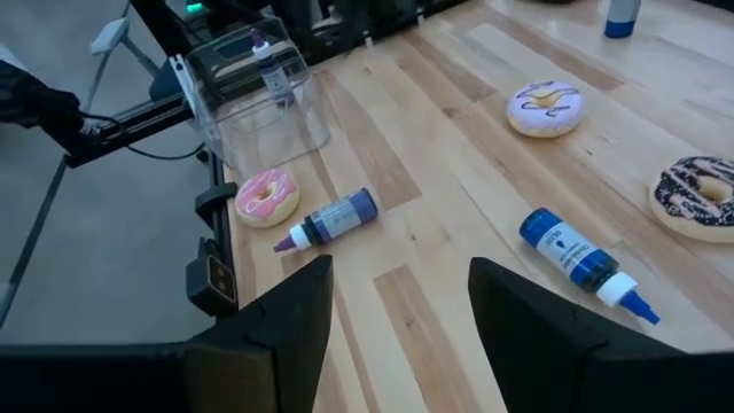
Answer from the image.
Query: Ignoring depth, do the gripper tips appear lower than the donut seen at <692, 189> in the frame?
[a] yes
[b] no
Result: [a] yes
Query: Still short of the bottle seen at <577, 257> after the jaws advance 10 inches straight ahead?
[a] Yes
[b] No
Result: [b] No
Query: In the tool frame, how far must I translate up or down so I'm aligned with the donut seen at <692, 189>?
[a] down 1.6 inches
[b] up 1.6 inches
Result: [a] down 1.6 inches
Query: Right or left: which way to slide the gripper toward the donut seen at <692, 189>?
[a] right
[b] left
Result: [a] right
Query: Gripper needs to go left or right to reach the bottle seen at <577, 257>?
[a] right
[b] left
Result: [a] right
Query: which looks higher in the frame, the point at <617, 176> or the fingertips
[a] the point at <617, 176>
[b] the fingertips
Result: [a] the point at <617, 176>
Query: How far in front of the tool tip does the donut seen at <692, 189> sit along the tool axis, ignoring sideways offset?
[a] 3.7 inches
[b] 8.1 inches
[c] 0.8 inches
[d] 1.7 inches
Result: [b] 8.1 inches
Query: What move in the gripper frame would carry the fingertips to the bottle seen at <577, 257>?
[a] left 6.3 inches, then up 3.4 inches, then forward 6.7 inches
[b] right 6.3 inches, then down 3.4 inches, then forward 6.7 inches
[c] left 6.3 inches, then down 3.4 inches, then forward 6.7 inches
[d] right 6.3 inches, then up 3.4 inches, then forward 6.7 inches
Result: [b] right 6.3 inches, then down 3.4 inches, then forward 6.7 inches
